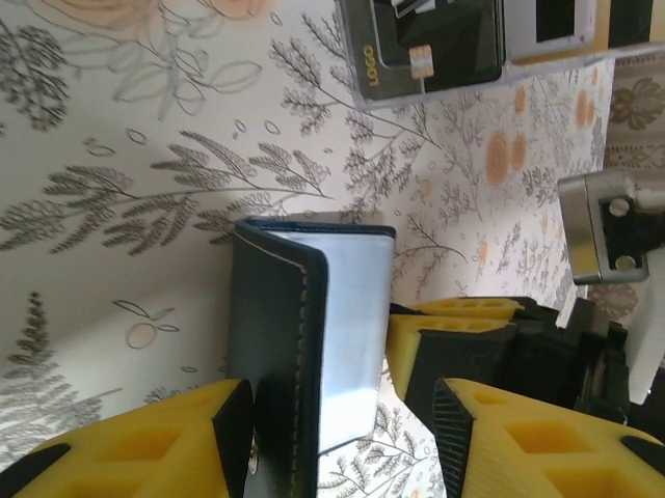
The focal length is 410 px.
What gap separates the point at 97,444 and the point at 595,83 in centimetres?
55.7

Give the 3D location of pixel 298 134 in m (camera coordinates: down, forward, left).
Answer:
(-0.044, 0.155, 0.014)

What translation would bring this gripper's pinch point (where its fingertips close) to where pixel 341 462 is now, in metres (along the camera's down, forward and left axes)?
(0.072, 0.108, -0.001)

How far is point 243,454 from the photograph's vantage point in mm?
87

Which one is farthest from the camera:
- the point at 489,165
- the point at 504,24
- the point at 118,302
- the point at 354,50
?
the point at 489,165

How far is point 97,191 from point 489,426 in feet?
0.354

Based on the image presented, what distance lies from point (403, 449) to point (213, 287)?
176 millimetres

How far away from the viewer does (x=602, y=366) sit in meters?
0.149

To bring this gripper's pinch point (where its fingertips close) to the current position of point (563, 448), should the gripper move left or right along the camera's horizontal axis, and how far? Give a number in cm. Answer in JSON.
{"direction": "right", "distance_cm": 3.6}

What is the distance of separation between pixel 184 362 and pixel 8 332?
0.161 feet

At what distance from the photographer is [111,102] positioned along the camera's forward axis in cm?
10.7

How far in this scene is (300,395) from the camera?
0.274 ft

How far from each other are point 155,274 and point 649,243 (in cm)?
15.8

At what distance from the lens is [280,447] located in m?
0.090

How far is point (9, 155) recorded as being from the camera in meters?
0.093

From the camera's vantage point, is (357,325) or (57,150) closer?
(57,150)

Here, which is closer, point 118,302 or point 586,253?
point 118,302

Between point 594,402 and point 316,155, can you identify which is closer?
point 594,402

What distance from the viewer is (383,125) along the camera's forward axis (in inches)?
7.53

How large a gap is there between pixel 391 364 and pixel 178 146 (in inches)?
5.19

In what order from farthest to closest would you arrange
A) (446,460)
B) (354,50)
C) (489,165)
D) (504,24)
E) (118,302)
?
(489,165) > (354,50) > (504,24) > (118,302) > (446,460)

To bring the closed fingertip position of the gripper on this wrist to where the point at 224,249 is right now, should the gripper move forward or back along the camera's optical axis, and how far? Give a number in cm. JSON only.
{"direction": "forward", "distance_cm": 4.4}

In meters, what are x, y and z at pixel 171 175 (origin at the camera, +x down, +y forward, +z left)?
(-0.022, 0.121, 0.049)

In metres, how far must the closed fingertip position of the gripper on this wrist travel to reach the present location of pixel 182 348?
0.064

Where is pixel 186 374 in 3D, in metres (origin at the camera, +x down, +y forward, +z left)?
(0.041, 0.133, 0.050)

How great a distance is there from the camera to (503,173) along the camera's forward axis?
0.983 feet

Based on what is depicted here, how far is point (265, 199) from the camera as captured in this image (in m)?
0.147
